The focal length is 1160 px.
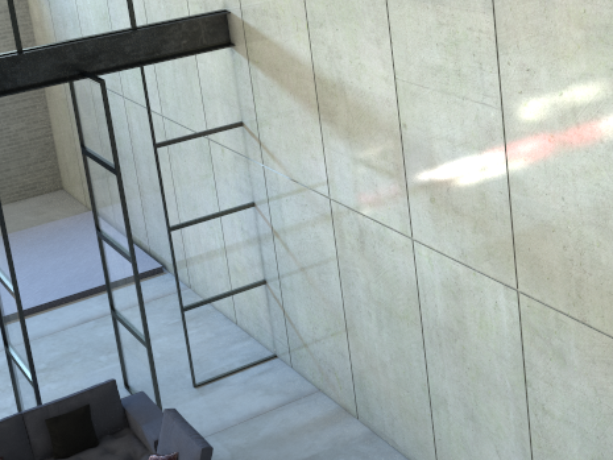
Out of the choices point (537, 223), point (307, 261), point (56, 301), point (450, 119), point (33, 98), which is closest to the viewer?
point (537, 223)

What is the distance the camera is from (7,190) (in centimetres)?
1926

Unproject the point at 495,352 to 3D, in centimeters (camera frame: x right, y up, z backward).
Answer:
(143, -93, -882)

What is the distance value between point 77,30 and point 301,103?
7.31ft

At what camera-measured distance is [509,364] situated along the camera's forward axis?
28.5ft

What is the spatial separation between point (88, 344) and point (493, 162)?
7203 millimetres

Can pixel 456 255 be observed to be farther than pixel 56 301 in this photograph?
No

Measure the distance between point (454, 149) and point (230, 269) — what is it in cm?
446

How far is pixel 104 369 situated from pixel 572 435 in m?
6.52

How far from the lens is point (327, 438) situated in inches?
444

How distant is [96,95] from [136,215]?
17.8 feet

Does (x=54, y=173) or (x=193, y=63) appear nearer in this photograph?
(x=193, y=63)

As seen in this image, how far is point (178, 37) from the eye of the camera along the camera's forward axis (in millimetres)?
11465

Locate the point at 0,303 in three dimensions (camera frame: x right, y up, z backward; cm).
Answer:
(-293, -68, -1185)

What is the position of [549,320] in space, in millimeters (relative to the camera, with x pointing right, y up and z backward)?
(1685, -636, -8043)

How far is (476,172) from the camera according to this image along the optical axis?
833 centimetres

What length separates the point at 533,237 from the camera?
793 cm

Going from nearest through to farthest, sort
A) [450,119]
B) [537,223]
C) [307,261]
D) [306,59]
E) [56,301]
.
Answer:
[537,223] < [450,119] < [306,59] < [307,261] < [56,301]

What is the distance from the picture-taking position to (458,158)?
8.50 m

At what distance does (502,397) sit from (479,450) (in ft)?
2.48

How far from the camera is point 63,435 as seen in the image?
1078cm

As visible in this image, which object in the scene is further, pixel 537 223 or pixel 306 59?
pixel 306 59

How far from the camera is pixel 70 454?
35.5 feet
